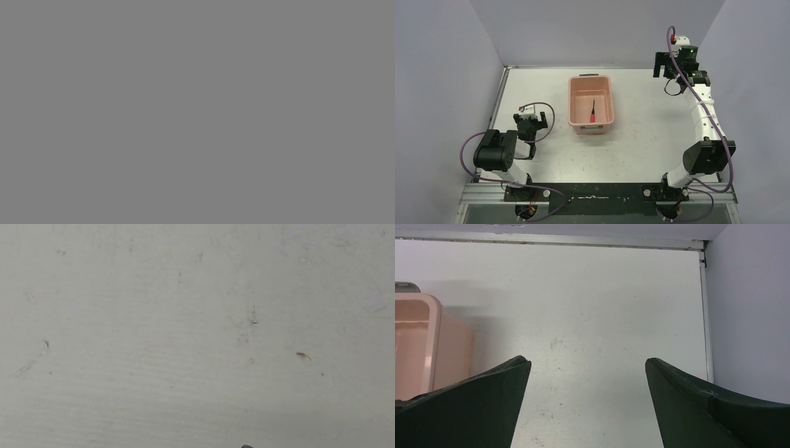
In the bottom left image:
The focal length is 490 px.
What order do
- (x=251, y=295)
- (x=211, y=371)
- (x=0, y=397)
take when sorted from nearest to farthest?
(x=0, y=397) → (x=211, y=371) → (x=251, y=295)

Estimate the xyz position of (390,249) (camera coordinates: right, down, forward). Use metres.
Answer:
(0.095, -0.042, 0.273)

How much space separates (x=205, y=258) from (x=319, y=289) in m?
0.06

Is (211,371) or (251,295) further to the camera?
(251,295)

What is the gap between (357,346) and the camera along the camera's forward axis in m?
0.24

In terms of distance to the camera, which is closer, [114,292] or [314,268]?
[114,292]

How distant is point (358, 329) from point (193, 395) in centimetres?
8.5

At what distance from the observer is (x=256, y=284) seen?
0.25 meters

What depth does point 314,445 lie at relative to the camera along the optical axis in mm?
205

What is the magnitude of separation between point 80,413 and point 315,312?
0.12m

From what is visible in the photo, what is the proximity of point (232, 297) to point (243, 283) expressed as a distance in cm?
1.0

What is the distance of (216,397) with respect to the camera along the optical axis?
210 mm

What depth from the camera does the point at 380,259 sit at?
26.9 centimetres

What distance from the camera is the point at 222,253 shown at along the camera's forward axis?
0.26 meters

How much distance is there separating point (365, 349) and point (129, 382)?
0.353 ft

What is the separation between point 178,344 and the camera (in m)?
0.22

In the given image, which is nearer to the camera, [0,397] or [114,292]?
[0,397]

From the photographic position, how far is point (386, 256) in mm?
270

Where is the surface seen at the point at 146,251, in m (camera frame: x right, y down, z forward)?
(-0.027, -0.042, 0.251)

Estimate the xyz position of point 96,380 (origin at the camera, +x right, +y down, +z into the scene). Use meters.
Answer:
(-0.044, 0.019, 0.206)

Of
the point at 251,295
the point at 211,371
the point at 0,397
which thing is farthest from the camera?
the point at 251,295

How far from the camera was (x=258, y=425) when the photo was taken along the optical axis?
8.11 inches

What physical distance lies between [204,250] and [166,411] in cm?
9.3
